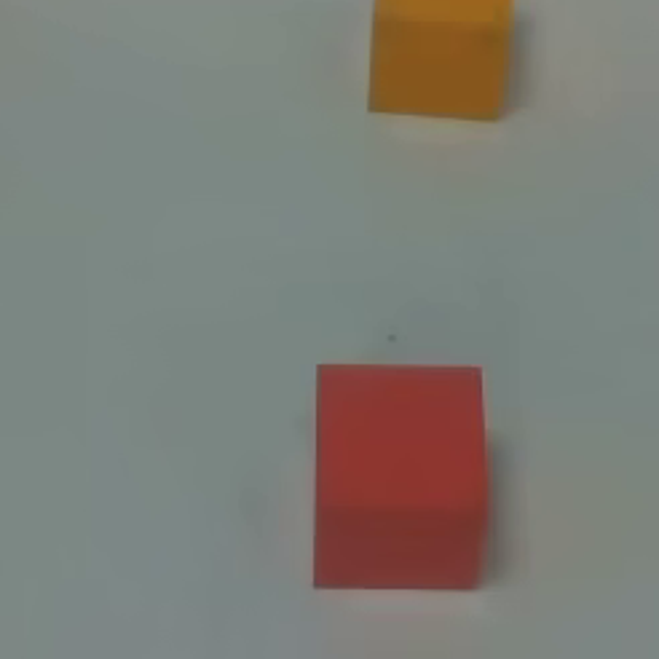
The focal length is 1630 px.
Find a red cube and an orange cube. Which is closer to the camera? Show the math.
Red cube: at (400, 475), depth ≈ 37.2 cm
Orange cube: at (440, 20), depth ≈ 47.5 cm
Depths: 37.2 < 47.5
Answer: red cube
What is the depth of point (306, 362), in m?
0.445
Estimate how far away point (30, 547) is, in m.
0.405
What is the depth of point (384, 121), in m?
0.505
